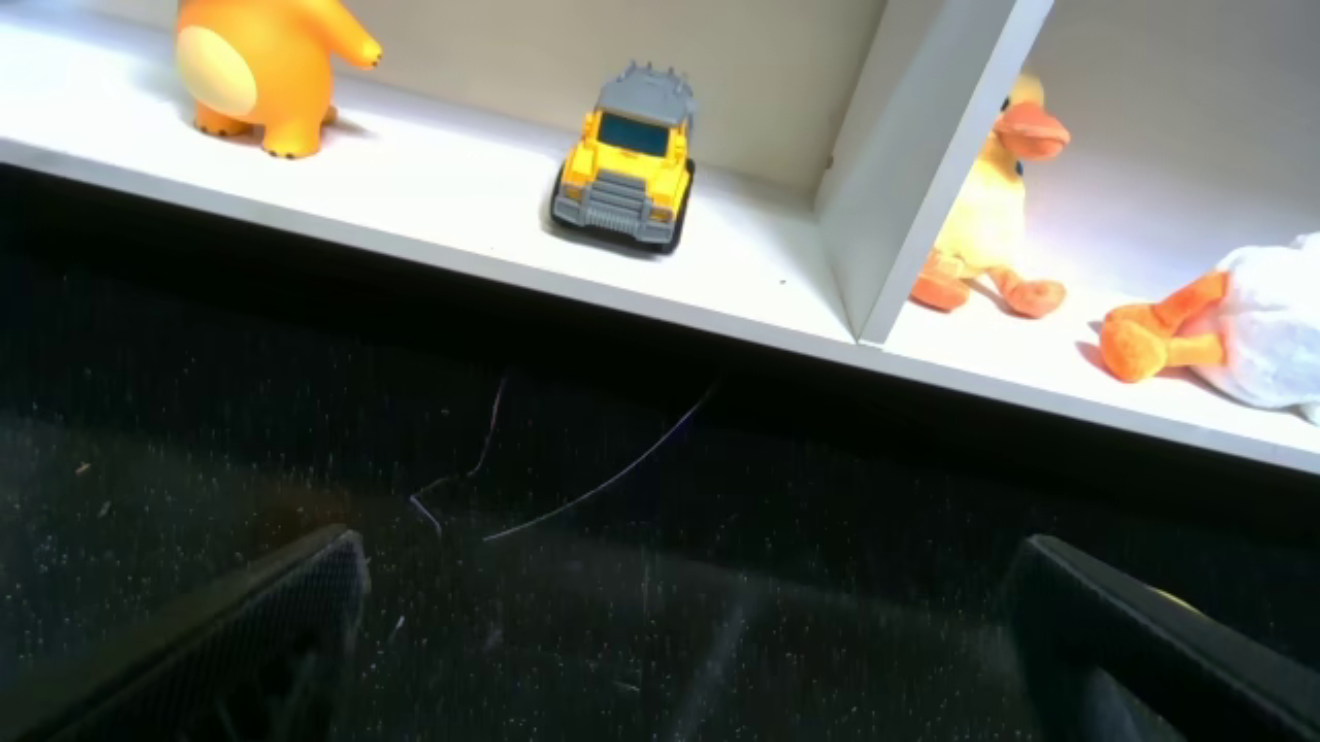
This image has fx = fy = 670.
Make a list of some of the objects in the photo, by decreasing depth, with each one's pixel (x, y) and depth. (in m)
- yellow duck plush: [982, 231]; 0.345 m
- white plush toy: [1250, 328]; 0.316 m
- yellow toy truck: [630, 172]; 0.295 m
- orange dinosaur figurine: [244, 64]; 0.293 m

